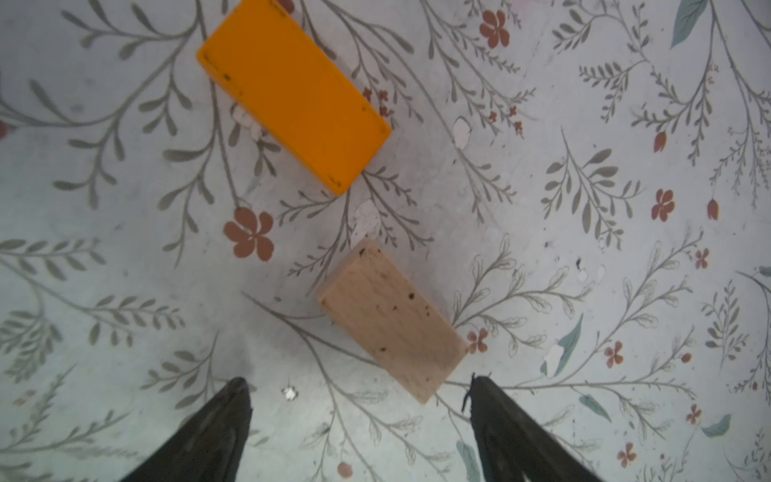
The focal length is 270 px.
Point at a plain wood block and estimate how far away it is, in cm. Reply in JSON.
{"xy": [373, 302], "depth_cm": 9.8}
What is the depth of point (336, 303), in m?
0.096
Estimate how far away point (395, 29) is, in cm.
10.5
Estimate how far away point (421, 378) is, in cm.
10.6
